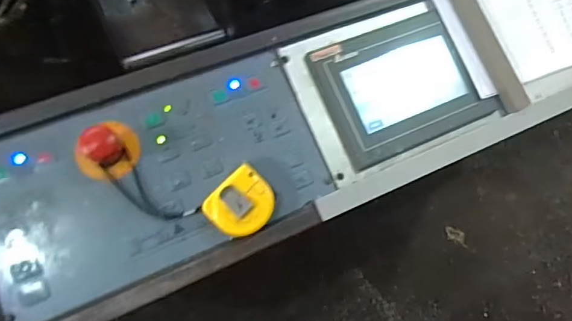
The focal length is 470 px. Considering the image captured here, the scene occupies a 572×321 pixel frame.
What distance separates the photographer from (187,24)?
1.39 meters

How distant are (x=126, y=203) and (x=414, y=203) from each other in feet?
3.91

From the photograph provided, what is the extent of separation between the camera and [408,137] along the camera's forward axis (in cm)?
57.9

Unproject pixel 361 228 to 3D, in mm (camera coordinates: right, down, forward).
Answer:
(249, 220, 1524)

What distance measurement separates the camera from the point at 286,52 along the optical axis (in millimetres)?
585

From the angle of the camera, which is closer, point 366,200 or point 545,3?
point 366,200

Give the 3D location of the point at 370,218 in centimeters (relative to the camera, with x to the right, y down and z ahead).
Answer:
(28.1, 18.9, 153.4)

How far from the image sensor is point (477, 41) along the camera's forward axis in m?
0.61

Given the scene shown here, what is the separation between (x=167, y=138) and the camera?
553mm

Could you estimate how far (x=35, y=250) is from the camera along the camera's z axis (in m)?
0.52

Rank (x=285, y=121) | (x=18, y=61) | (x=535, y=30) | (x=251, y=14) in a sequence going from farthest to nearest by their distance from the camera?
(x=251, y=14) → (x=18, y=61) → (x=535, y=30) → (x=285, y=121)

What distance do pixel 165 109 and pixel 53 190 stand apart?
0.14m

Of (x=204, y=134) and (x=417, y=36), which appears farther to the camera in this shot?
(x=417, y=36)

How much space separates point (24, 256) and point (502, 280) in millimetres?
1361

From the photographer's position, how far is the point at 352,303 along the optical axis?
143.3 centimetres

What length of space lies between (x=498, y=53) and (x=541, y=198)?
3.780ft

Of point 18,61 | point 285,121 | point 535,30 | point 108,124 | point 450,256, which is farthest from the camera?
point 450,256

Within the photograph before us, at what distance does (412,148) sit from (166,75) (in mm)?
308

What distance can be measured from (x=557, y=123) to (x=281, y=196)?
4.967 feet

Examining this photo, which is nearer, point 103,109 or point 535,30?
point 103,109

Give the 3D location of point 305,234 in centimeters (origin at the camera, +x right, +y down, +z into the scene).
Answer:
(6.6, 23.1, 148.9)

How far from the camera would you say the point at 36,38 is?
78.0 cm

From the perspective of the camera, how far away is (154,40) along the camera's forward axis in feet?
4.64
